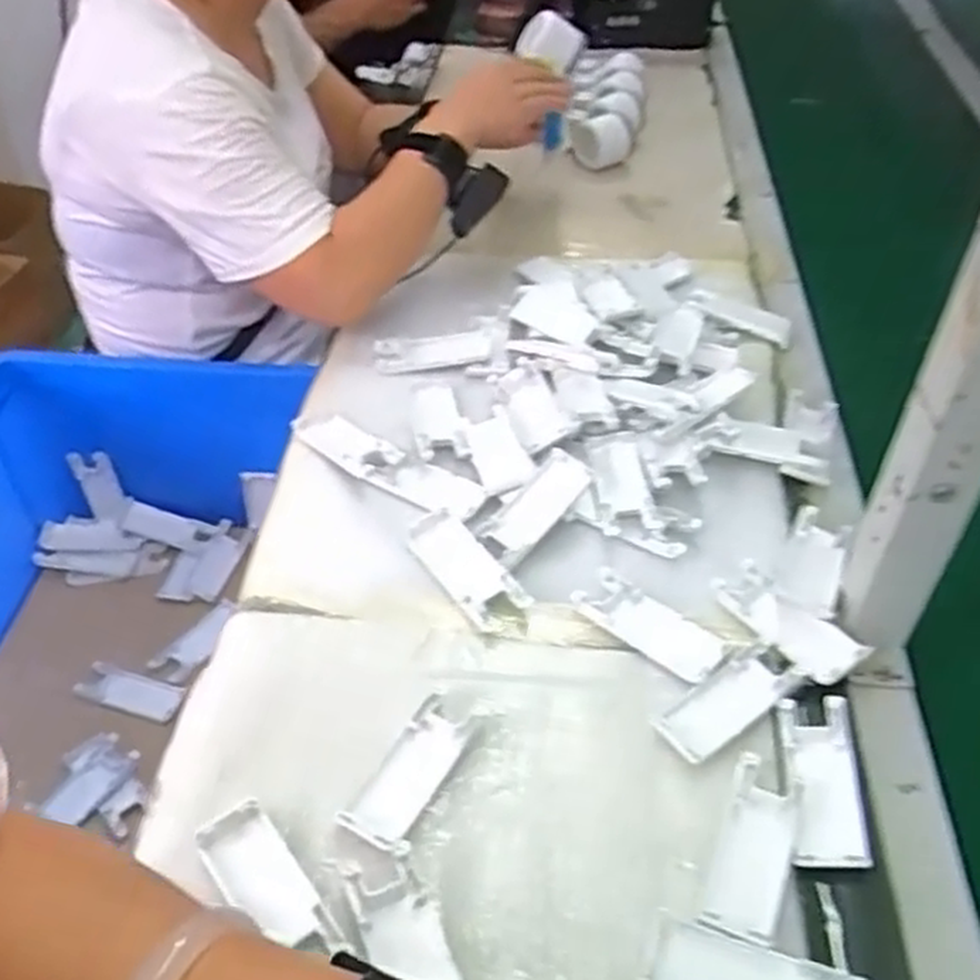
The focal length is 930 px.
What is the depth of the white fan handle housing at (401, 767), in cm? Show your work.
Endpoints: (468, 715), (370, 845)
Physical size ≈ 9.6 cm
Size in the image = √((468 − 370)² + (845 − 715)²) = 163 px
Depth = focal length × physical size / size in the image = 930 × 9.6 / 163 = 54.8 cm
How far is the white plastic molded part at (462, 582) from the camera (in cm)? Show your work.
Endpoints: (417, 522), (519, 630)
Physical size ≈ 10.5 cm
Size in the image = √((519 − 417)² + (630 − 522)²) = 149 px
Depth = focal length × physical size / size in the image = 930 × 10.5 / 149 = 65.5 cm
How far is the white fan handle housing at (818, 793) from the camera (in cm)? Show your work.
Endpoints: (825, 696), (848, 870)
Physical size ≈ 10.4 cm
Size in the image = √((848 − 825)² + (870 − 696)²) = 176 px
Depth = focal length × physical size / size in the image = 930 × 10.4 / 176 = 55.0 cm
